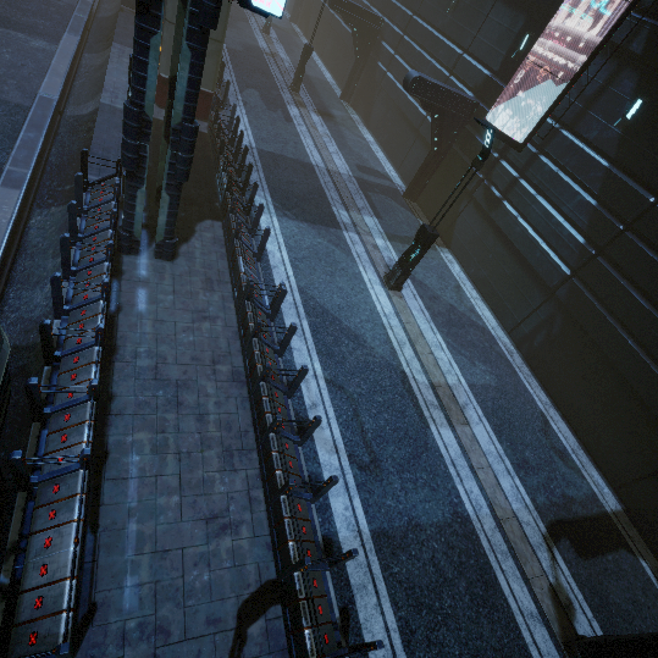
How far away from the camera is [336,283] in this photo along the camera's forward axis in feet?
42.8

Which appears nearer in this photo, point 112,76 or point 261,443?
point 261,443

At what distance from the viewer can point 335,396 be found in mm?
9819

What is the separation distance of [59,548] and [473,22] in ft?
78.9

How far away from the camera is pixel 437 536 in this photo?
8.44 metres

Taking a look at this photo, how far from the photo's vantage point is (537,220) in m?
14.8

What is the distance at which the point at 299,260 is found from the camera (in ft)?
42.8

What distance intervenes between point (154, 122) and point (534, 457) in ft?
57.8

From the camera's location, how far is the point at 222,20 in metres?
14.5

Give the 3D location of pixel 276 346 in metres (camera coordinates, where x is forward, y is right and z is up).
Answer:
(9.55, -1.31, -0.43)

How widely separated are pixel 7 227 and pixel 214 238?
5157 mm

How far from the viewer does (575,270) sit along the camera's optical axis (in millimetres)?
13585

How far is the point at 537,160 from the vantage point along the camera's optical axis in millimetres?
15002

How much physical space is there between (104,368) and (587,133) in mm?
16182

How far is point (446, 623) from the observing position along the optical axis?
24.0 ft

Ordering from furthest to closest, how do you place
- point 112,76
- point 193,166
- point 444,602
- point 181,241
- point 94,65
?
point 94,65, point 112,76, point 193,166, point 181,241, point 444,602

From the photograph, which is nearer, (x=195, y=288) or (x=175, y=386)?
(x=175, y=386)

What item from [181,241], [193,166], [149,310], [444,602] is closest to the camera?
[444,602]

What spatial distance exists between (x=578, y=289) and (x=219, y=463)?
40.7 feet

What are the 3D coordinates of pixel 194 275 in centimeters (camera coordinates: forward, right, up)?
(1052, -369, 145)

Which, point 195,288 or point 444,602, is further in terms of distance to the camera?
point 195,288

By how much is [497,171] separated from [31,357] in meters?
17.1

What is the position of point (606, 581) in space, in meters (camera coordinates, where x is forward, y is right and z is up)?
(9.61, 6.62, -6.08)
